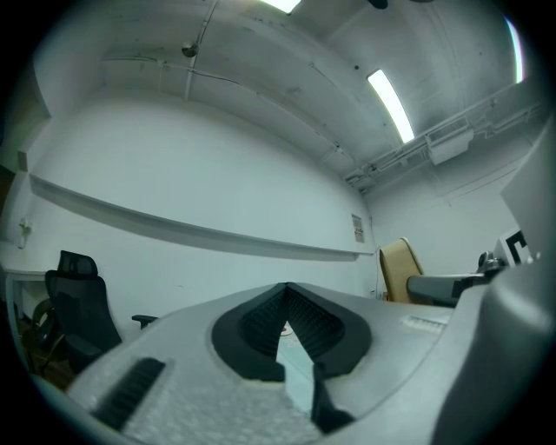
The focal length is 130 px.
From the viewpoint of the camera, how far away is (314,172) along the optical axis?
1.999 meters

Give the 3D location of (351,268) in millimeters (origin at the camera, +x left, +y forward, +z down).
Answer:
(-1294, 2128, 859)

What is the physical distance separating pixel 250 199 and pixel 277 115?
1.247 metres

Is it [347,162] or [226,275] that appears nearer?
[226,275]

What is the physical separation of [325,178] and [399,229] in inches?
77.55

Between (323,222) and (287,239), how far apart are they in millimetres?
690

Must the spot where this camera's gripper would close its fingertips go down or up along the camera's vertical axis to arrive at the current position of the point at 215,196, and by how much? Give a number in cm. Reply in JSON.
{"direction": "up", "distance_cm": 27.0}

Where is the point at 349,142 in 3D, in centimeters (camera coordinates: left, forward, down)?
(-121.6, 192.9, -137.4)

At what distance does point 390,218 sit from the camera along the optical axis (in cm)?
239.6

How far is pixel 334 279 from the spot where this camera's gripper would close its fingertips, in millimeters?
2066

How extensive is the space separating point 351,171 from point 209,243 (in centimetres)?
268.4

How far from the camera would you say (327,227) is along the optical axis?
1804 mm

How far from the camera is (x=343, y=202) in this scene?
2267 mm

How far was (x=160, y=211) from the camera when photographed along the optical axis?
0.792m

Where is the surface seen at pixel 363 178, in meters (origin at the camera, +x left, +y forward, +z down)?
(-1.804, 2.478, -0.930)

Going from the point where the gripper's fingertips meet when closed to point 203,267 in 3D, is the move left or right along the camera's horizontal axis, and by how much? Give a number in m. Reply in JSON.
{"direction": "left", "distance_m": 0.656}

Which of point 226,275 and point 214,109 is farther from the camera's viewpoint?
point 214,109

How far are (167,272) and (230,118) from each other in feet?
6.075

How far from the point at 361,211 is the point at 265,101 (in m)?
2.749

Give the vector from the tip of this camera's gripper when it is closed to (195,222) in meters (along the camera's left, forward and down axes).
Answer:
(0.671, 0.823, -0.050)

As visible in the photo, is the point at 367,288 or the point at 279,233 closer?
the point at 279,233

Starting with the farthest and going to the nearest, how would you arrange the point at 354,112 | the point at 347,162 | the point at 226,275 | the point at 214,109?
the point at 347,162
the point at 354,112
the point at 214,109
the point at 226,275

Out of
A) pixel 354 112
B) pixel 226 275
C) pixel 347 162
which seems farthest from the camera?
pixel 347 162

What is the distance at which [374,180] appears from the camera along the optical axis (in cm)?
252.2

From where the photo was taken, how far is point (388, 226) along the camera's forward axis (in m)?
2.404

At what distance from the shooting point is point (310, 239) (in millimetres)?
1552

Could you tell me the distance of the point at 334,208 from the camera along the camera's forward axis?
2.047 metres
